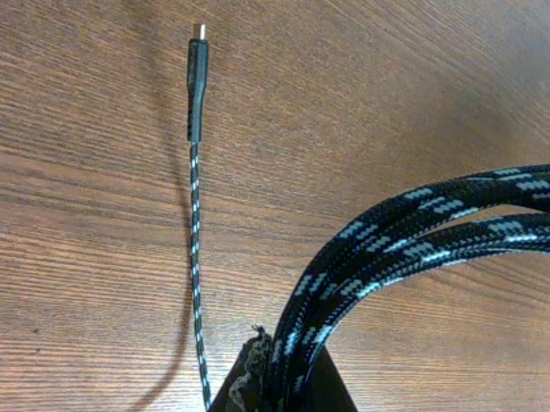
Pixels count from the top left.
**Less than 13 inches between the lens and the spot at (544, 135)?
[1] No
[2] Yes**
1

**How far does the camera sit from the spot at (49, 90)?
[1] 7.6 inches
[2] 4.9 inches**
1

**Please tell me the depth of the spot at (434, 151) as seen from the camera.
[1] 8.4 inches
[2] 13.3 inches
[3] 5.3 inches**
2

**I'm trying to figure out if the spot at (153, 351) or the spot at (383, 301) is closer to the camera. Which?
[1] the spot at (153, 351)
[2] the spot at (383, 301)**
1

